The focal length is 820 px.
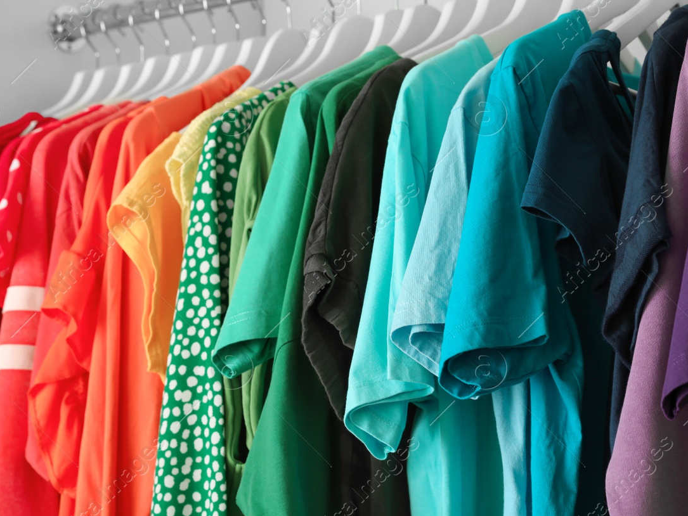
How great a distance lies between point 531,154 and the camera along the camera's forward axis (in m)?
0.88

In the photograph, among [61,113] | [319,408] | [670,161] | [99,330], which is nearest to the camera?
[670,161]

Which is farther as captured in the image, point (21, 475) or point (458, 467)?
point (21, 475)

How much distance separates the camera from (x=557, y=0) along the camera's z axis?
3.99 ft

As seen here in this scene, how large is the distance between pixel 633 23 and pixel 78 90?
1.06 meters

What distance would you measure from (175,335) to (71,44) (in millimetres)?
935

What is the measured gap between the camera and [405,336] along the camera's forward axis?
0.83 metres

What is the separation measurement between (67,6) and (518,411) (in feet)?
4.27

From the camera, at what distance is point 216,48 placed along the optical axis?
1483mm

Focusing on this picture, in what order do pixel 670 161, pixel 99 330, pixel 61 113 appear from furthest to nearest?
1. pixel 61 113
2. pixel 99 330
3. pixel 670 161

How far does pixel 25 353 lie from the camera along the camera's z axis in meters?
1.18

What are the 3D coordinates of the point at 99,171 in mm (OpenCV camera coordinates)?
(-353, -125, 1190)

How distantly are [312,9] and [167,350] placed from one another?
4.30 feet

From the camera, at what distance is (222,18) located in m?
2.09

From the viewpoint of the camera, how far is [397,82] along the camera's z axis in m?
1.03

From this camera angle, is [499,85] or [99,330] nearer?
[499,85]

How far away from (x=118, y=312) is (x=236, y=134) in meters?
0.29

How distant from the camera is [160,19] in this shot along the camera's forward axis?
157 cm

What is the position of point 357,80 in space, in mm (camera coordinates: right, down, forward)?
(18, -231, 1061)

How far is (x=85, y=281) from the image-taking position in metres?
1.13

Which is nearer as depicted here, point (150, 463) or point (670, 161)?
point (670, 161)

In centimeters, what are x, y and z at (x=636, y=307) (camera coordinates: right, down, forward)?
(27, 5, 76)

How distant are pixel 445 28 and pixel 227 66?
424 millimetres
